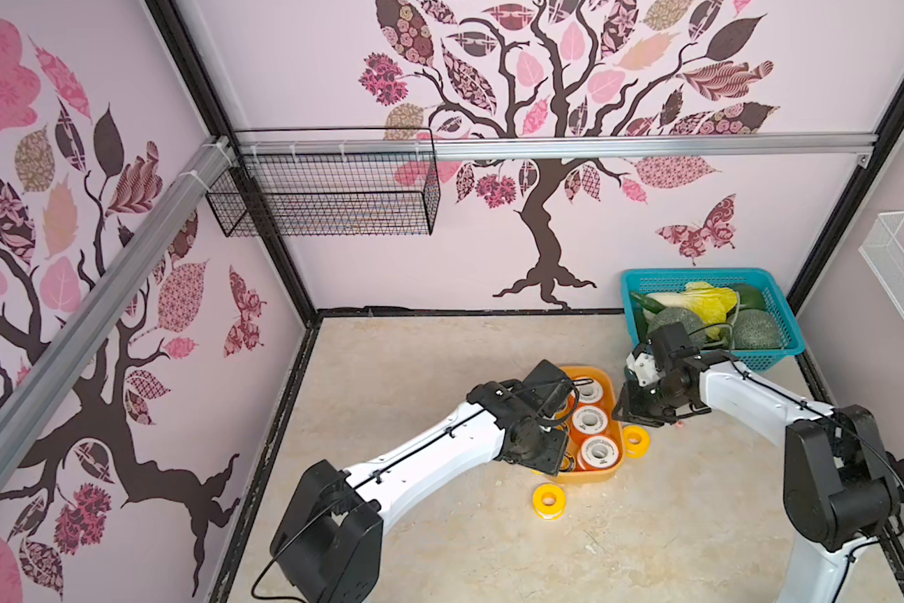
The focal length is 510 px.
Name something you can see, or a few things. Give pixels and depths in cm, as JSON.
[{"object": "teal plastic basket", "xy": [649, 282], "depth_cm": 119.3}]
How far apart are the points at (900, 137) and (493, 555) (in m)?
1.039
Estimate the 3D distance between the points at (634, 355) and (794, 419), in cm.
40.2
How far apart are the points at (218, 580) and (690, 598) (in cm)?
81.2
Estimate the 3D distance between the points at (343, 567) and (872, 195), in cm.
112.2
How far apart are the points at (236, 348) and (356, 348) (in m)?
0.257
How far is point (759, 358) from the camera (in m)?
1.055
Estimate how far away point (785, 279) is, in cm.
121.1
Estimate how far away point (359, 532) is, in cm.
43.5
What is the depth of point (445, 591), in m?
0.835
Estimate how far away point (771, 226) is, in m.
1.110
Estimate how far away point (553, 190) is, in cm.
105.5
